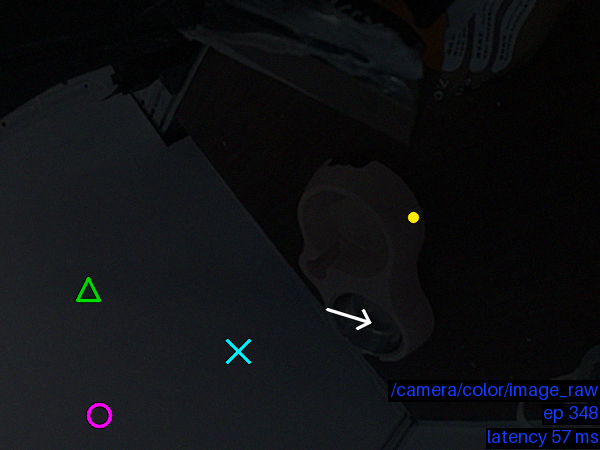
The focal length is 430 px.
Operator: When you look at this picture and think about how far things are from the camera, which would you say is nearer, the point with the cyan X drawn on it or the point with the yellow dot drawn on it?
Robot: The point with the yellow dot drawn on it.
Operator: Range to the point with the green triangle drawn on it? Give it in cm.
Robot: Roughly 60.0 cm.
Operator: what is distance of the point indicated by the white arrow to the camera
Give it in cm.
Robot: Roughly 61.8 cm.
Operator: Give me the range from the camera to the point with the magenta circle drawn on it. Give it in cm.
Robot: Roughly 54.8 cm.
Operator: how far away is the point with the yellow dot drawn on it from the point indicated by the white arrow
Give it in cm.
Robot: Roughly 21.5 cm.
